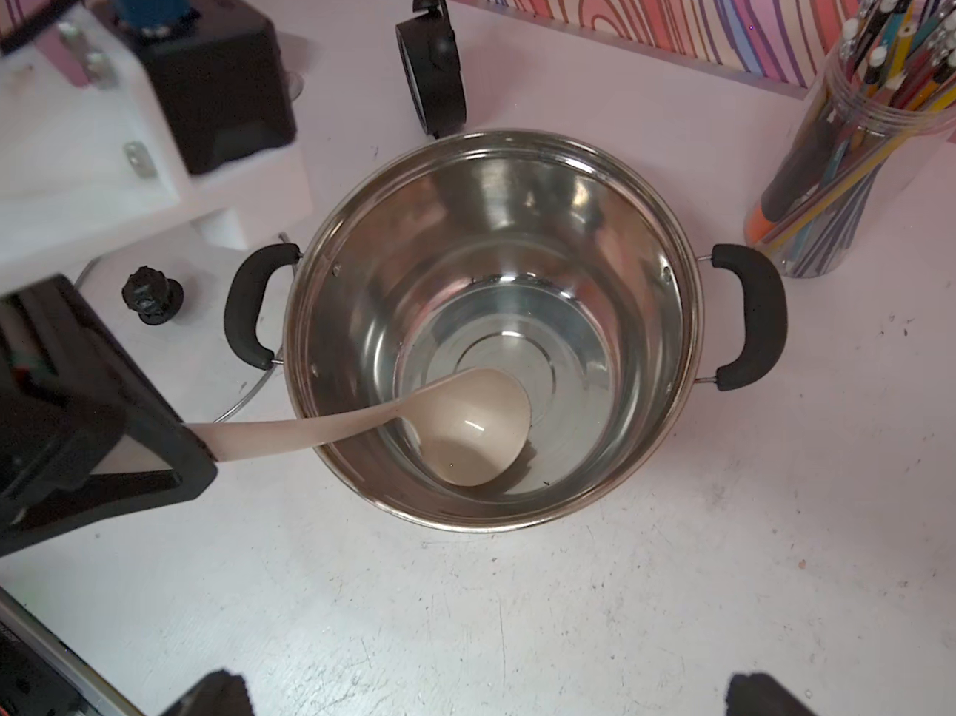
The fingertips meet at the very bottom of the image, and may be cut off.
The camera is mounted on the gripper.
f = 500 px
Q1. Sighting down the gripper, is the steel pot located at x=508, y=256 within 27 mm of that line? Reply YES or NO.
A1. YES

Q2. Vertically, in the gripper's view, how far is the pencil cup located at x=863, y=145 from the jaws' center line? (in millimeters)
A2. 93 up

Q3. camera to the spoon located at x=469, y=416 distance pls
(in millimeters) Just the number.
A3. 372

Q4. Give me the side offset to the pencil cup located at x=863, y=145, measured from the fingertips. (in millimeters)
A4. 225 to the right

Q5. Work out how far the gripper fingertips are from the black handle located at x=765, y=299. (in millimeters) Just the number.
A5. 270

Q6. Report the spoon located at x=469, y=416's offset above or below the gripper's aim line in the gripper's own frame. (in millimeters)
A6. 76 down

